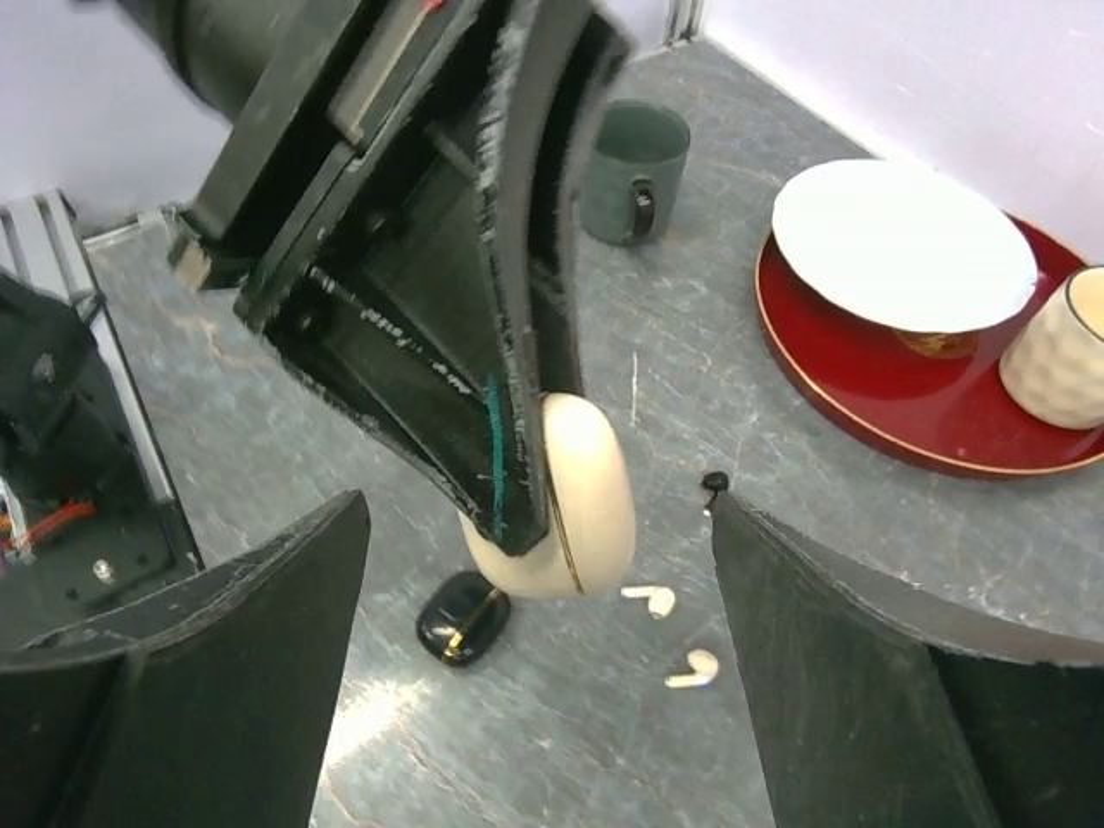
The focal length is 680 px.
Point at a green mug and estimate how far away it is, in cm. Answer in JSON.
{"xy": [642, 171], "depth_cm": 51.7}
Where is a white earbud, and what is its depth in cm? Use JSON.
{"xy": [702, 663], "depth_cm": 38.3}
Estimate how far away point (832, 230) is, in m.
0.580
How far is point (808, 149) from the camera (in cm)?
68.4
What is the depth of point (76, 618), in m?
0.384
